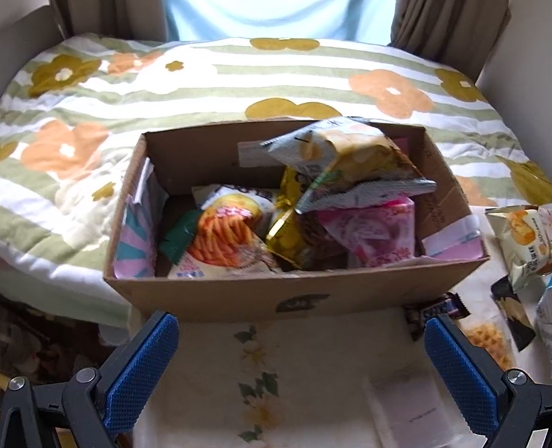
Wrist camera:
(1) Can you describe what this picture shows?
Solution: Two blue gripper fingers reach toward an open cardboard box of colorful packages, with more packages lying nearby and a bed with a floral, striped cover behind it.
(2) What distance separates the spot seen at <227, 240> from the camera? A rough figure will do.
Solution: Roughly 24 cm.
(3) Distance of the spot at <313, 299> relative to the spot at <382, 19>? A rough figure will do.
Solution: About 154 cm apart.
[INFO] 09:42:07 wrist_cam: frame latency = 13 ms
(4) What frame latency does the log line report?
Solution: The log line reports a frame latency of 13 ms.
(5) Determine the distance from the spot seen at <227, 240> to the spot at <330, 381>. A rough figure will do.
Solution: That's roughly 16 cm.
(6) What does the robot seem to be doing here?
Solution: Packing or unpacking packaged items
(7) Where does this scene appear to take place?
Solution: In a bedroom, beside a bed
